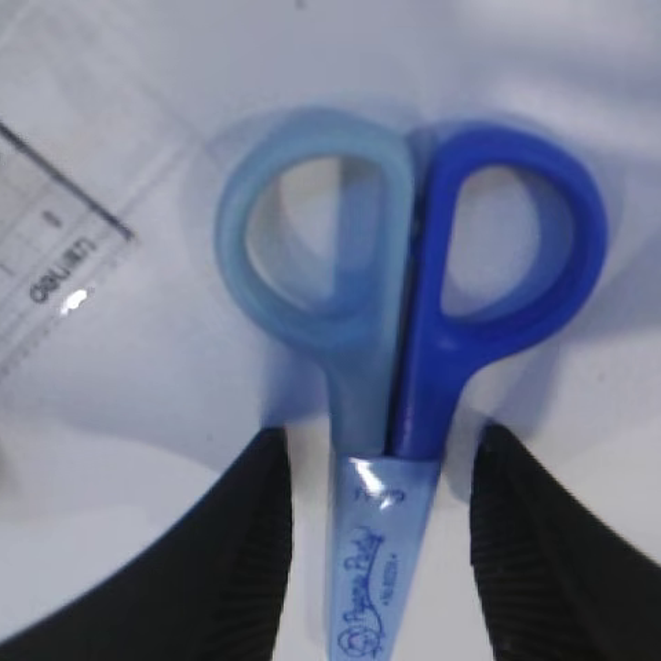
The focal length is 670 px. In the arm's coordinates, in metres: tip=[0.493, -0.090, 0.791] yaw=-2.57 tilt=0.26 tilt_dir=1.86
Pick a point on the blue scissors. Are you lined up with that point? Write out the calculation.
Blue scissors: pixel (402, 346)
Going straight down, the gripper lands at: (377, 447)
Gap right in the image ≈ 0.004 m
Gap up in the image ≈ 0.027 m
Image right, in the arm's axes = (cos(yaw), sin(yaw)) = (cos(-2.57), sin(-2.57)) = (-0.841, -0.541)
Image up, in the arm's axes = (-sin(yaw), cos(yaw)) = (0.541, -0.841)
Move = gap right × image right + gap up × image up = 0.004 × (-0.841, -0.541) + 0.027 × (0.541, -0.841) = (0.011, -0.025) m
New position = tip + move = (0.493, -0.090) + (0.011, -0.025) = (0.504, -0.115) m
Distance to move = √(0.011² + (-0.025)²) = 0.027 m
Lined up (within 0.02 m)? 0.027 ≥ 0.02, so no
